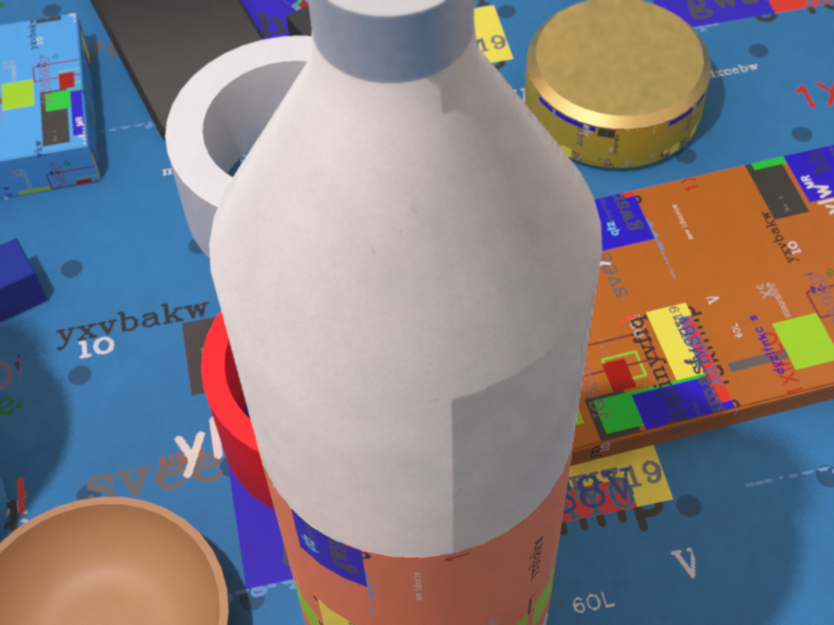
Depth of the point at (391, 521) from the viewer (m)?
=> From the viewpoint of this photo, the point at (391, 521) is 0.312m away.
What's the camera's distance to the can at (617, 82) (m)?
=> Measured from the camera, the can at (617, 82) is 0.586m away.
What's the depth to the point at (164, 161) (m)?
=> In this image, the depth of the point at (164, 161) is roughly 0.613m.
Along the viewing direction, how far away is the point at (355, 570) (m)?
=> The picture puts the point at (355, 570) at a depth of 0.343m.
